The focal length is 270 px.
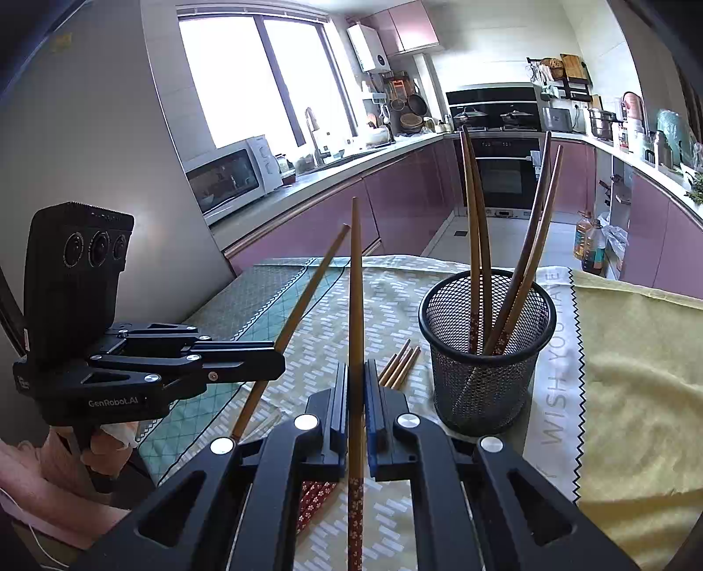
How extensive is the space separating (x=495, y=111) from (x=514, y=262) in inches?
57.67

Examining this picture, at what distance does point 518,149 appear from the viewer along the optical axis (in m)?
1.634

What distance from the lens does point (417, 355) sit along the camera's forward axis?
0.254m

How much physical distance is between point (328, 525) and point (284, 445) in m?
0.138

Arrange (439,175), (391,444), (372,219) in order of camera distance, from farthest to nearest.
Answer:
(439,175)
(372,219)
(391,444)

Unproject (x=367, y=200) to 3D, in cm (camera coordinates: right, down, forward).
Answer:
(7.3, -47.4, 118.7)

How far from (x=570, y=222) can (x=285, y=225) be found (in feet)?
7.653

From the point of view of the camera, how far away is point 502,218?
2.092 metres

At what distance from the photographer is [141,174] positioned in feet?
1.244

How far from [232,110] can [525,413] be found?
1782mm

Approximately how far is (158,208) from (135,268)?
0.134 m

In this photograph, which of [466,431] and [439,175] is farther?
[439,175]

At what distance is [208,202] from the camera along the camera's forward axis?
0.789 m

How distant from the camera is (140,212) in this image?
402 millimetres

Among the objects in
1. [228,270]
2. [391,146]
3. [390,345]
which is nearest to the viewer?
[390,345]

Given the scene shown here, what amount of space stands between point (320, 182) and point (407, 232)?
2.591ft

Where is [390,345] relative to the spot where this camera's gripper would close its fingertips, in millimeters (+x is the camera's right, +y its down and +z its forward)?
(39, 7, 148)

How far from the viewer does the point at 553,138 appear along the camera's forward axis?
1.370m

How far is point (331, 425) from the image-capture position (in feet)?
0.263

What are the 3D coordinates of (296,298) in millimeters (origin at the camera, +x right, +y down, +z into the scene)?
(-87, -8, 416)

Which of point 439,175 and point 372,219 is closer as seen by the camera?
point 372,219

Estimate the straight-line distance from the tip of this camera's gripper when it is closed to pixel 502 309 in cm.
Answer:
10.5

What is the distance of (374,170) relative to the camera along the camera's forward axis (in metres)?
1.200

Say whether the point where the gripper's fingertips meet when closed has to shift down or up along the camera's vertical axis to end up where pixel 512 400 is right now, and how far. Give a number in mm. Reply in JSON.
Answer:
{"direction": "down", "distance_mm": 28}

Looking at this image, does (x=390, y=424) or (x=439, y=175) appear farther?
(x=439, y=175)

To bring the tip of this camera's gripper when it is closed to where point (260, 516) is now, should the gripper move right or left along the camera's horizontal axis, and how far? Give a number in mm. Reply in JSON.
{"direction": "left", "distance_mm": 22}

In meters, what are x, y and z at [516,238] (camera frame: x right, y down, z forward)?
(1.273, -0.501, 1.769)
